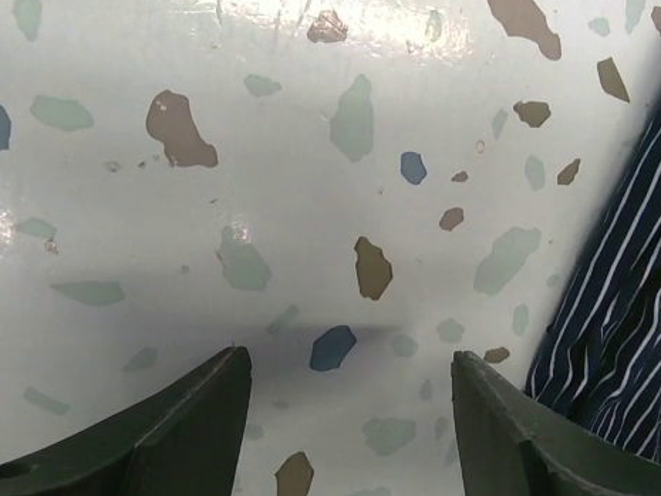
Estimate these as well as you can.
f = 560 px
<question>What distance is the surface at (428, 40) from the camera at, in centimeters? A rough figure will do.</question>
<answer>15 cm.</answer>
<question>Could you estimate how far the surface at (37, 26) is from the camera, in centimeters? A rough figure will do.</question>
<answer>12 cm.</answer>
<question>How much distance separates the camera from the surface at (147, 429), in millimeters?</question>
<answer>91 mm.</answer>
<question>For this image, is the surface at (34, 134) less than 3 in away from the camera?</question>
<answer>No.</answer>
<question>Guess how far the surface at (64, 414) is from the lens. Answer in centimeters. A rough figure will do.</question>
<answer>14 cm.</answer>
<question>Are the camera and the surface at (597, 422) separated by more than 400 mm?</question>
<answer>No.</answer>
